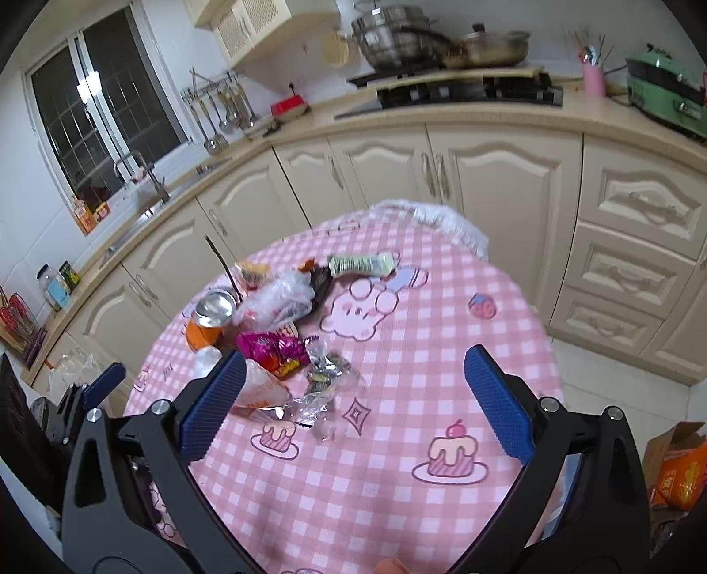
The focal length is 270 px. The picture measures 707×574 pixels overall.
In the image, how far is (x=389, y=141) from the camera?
0.74 meters

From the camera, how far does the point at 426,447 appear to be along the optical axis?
16.9 centimetres

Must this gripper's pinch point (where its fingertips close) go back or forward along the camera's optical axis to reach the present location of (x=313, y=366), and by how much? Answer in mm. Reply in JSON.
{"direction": "forward", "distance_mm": 106}

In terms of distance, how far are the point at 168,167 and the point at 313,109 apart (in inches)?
39.45

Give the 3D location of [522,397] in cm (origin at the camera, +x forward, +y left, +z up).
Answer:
(7.1, -5.5, -4.1)

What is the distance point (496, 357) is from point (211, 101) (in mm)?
1883

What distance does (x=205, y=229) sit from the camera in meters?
1.04

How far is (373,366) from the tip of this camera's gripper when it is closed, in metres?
0.12

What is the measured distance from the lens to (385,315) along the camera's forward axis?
0.921ft

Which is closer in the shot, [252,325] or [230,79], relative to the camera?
[252,325]

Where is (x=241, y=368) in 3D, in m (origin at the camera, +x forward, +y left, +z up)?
(0.106, 0.050, -0.042)

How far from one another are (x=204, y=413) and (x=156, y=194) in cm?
169.4

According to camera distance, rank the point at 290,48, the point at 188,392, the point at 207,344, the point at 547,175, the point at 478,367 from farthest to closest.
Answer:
the point at 290,48, the point at 547,175, the point at 207,344, the point at 478,367, the point at 188,392

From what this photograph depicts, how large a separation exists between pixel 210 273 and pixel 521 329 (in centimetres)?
120.8

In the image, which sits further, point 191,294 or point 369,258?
point 191,294

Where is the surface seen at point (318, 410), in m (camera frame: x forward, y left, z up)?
(0.222, 0.033, -0.125)

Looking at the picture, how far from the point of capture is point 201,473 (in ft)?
0.62

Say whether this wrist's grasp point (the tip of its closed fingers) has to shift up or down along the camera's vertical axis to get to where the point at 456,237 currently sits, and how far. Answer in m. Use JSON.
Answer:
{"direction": "up", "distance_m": 0.092}

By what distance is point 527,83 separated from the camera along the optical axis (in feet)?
1.80

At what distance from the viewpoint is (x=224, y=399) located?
8.9cm

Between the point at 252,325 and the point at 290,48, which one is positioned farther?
the point at 290,48

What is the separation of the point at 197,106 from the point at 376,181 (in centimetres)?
132.1

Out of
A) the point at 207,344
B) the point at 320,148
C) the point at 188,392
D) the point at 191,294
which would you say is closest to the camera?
the point at 188,392

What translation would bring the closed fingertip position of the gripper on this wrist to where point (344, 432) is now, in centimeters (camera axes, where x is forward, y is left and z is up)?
(7.0, 1.0, -9.7)

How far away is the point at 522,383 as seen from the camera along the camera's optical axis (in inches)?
3.06

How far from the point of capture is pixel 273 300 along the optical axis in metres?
0.29

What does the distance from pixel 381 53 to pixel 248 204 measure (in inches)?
33.84
